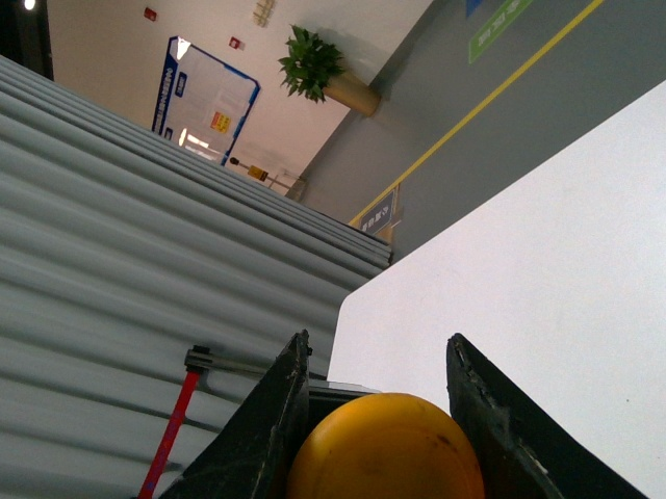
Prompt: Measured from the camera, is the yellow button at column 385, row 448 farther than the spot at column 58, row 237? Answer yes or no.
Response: No.

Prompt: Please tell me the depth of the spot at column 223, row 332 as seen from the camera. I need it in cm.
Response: 175.1 centimetres.

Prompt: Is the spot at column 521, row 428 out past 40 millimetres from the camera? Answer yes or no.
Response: Yes.

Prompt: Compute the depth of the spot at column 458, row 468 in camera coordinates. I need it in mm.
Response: 73 millimetres.

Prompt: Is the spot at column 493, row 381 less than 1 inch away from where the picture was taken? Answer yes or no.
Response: No.

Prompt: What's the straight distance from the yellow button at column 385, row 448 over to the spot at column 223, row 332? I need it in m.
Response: 1.771 metres.

